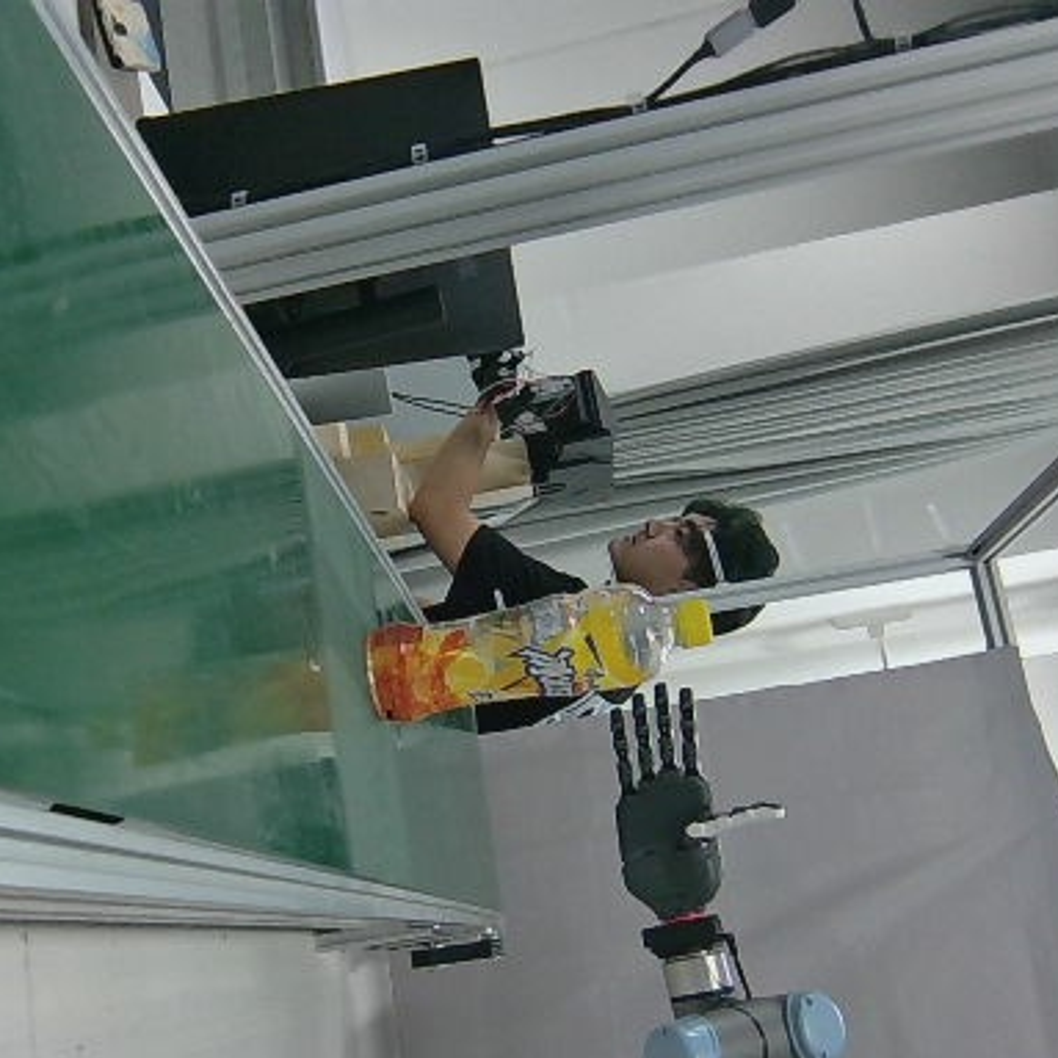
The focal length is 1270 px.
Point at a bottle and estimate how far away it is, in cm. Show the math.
Location: (575, 661)
Edges: (533, 599), (547, 695)
Size in the image = √((547 − 533)² + (695 − 599)²) = 97 px
Actual size ≈ 6.7 cm
Distance from the camera = focal length × actual size / size in the image = 1270 × 6.7 / 97 = 87.7 cm
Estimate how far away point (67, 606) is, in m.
0.328
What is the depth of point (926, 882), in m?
1.719
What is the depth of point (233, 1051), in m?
1.067
